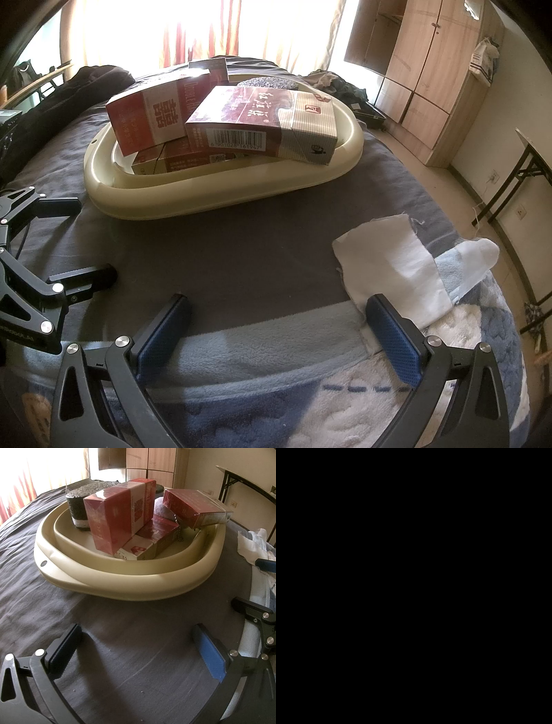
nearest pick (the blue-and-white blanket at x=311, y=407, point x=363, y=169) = The blue-and-white blanket at x=311, y=407
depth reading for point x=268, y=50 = 1372 millimeters
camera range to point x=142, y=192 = 94 millimeters
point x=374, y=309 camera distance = 98 millimeters
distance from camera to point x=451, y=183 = 1253 millimeters
